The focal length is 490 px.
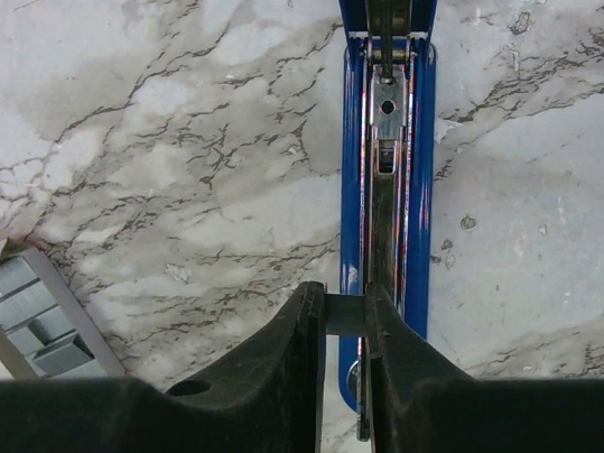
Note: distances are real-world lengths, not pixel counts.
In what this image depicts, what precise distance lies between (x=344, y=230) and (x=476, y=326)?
69 mm

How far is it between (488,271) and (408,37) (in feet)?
0.316

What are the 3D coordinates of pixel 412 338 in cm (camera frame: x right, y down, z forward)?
(2.3, 2.3, 9.7)

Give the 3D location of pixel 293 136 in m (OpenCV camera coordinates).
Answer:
(-0.003, -0.034, 0.186)

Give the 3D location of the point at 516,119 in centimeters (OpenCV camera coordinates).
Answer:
(7.7, -3.9, 16.7)

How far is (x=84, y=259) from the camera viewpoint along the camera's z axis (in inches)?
8.64

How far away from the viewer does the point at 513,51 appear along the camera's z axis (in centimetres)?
16.1

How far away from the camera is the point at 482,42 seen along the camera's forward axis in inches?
6.40

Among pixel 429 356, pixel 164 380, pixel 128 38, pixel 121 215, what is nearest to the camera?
pixel 429 356

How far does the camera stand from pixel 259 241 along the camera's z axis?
0.201m

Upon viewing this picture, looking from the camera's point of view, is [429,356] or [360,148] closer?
[429,356]

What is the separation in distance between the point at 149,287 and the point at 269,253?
0.056 meters

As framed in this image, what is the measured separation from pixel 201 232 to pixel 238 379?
0.132m

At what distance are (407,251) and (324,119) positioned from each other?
0.194 ft

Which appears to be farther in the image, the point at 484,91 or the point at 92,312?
the point at 92,312

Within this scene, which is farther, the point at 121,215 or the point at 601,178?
the point at 121,215

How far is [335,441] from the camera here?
0.222 m

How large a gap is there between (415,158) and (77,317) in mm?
160

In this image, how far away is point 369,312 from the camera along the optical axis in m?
0.116

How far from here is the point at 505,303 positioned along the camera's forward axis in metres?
0.186

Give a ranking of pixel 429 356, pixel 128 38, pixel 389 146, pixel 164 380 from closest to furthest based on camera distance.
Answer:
pixel 429 356 < pixel 389 146 < pixel 128 38 < pixel 164 380

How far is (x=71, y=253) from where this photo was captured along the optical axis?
0.722 feet

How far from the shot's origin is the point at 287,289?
20.5 cm
